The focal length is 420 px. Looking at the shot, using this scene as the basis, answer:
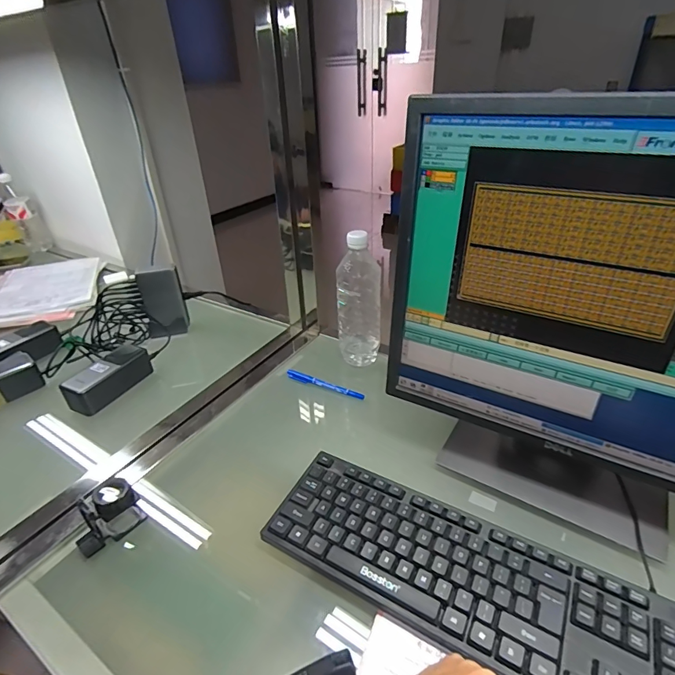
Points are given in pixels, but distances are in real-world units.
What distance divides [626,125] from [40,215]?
151.0 cm

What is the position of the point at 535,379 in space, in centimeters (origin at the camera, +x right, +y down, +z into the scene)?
(20.4, 4.3, 43.1)

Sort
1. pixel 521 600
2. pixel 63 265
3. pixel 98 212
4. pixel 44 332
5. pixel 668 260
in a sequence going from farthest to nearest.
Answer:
pixel 98 212 > pixel 63 265 > pixel 44 332 > pixel 521 600 > pixel 668 260

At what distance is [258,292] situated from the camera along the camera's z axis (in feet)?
5.057

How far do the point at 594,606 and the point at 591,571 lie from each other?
0.032m

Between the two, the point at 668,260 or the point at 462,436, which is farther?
the point at 462,436

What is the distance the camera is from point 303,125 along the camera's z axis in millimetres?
631

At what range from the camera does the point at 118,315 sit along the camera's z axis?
0.824 meters

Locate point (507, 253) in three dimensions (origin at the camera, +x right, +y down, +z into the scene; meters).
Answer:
(0.161, -0.079, 0.394)

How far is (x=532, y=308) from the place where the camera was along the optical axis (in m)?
0.403

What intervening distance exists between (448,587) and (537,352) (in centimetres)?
24.0

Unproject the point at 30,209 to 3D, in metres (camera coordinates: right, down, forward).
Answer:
(-0.920, -0.385, 1.250)

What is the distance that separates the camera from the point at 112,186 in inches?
43.19

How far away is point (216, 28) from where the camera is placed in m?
1.199

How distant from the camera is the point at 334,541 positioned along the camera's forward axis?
1.414 ft

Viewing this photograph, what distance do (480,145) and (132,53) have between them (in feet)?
3.479

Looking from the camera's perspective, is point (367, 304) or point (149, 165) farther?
point (149, 165)

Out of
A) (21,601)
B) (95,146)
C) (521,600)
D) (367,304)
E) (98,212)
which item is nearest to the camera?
(521,600)

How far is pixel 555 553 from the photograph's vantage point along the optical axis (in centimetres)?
40.5

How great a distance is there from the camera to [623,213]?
33.6cm

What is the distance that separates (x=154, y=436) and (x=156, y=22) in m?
1.061

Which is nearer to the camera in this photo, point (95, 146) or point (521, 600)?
point (521, 600)

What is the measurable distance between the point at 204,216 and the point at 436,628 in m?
1.248
